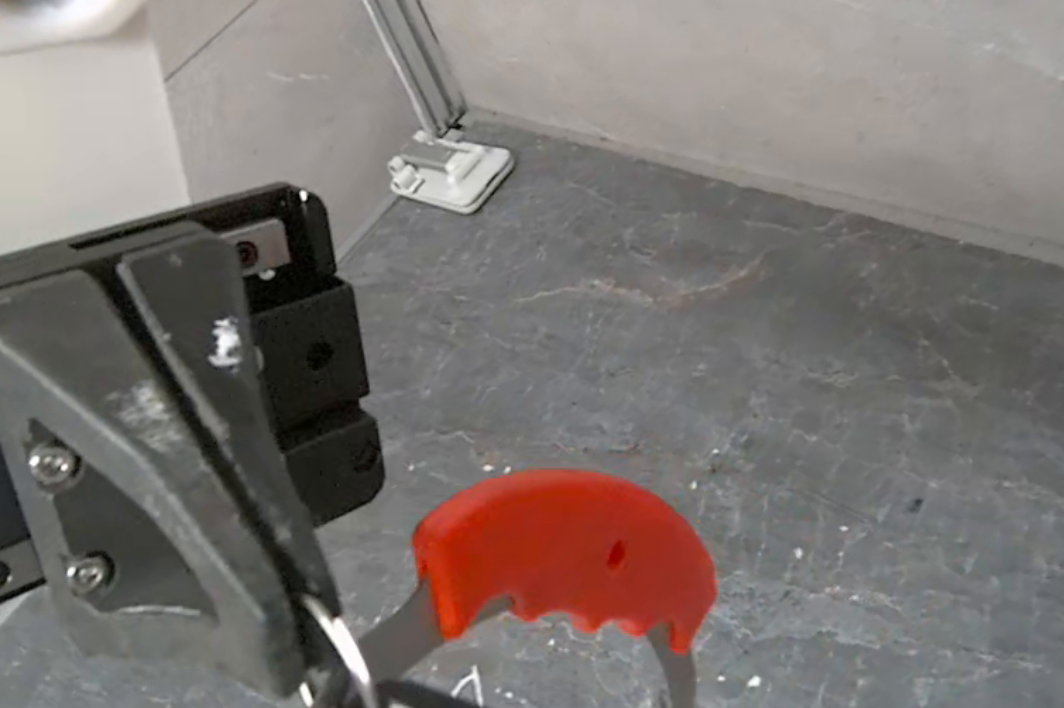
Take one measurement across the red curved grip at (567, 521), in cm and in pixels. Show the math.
True size: about 2.1 cm
Opposite edges: (563, 613), (570, 469)
Size in pixels = sqrt((570 - 563)^2 + (613 - 469)^2) = 144 px
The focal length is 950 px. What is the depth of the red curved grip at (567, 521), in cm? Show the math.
Depth = focal length * true size / size in pixels = 950 * 2.1 / 144 = 13.9 cm
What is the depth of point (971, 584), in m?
0.461
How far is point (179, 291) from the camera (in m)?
0.162
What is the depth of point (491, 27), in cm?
80.9
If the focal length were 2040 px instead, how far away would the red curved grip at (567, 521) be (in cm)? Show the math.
Depth = focal length * true size / size in pixels = 2040 * 2.1 / 144 = 29.8 cm
